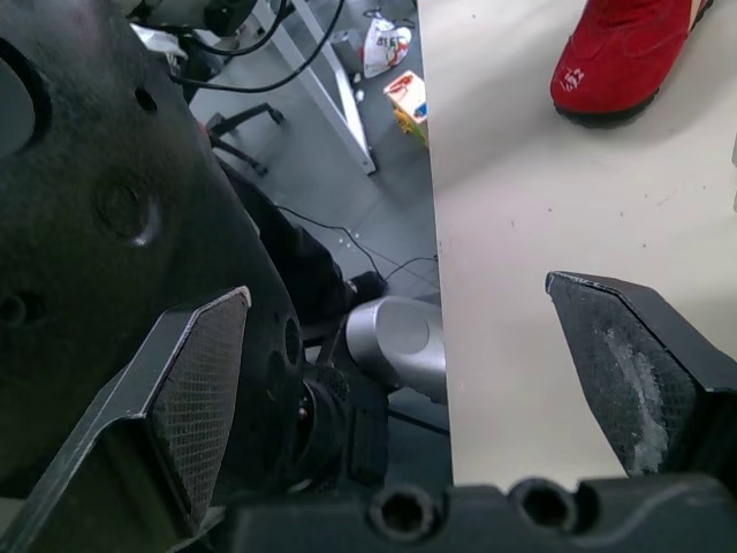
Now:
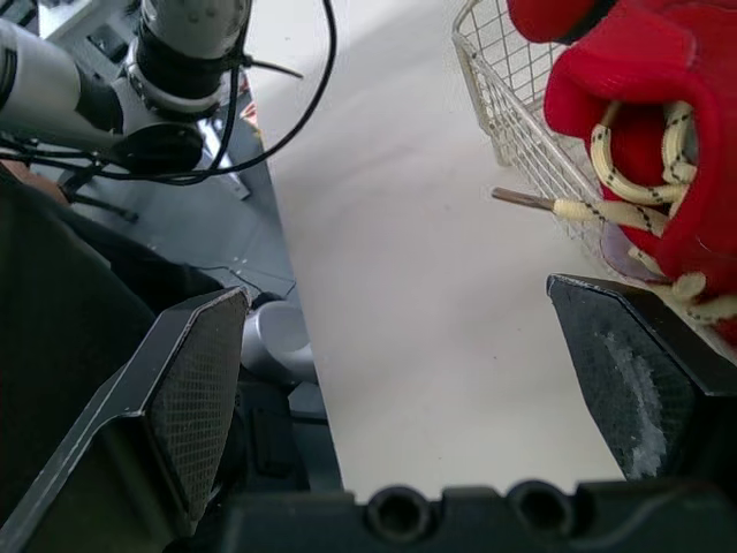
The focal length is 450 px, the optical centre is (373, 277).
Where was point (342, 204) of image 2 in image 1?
[508, 214]
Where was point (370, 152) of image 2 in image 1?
[553, 162]
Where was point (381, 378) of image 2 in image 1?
[521, 430]
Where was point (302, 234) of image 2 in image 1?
[454, 237]
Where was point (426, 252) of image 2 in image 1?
hidden
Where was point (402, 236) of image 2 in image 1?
[577, 270]
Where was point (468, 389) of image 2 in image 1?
hidden
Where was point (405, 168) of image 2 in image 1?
[596, 190]
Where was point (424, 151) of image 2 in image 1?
[624, 174]
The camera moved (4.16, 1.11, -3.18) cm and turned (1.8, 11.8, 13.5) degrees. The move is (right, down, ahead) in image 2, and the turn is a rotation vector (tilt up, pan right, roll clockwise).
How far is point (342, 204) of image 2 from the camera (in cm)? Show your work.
Match in image 1: (508, 214)
Lens distortion: small
With the camera's turn undone = (508, 214) rotated by (-1.8, -11.8, -13.5) degrees = (396, 212)
Shift in x = 396 − 342 = 54 px
Pixels from centre = 396 − 373 = 23 px
Depth = (focal length × move right − pixels from centre × move ahead) ÷ shift = (450 × 4.16 − 23 × (-3.18)) ÷ 54 = (1872 − (-73.14)) ÷ 54 = 1945.14 ÷ 54 = 36.0 cm
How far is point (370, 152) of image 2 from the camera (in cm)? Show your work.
Match in image 1: (553, 162)
Lens distortion: small
With the camera's turn undone = (553, 162) rotated by (-1.8, -11.8, -13.5) degrees = (425, 156)
Shift in x = 425 − 370 = 55 px
Pixels from centre = 425 − 373 = 52 px
Depth = (focal length × move right − pixels from centre × move ahead) ÷ shift = (450 × 4.16 − 52 × (-3.18)) ÷ 55 = (1872 − (-165.36)) ÷ 55 = 2037.36 ÷ 55 = 37.0 cm
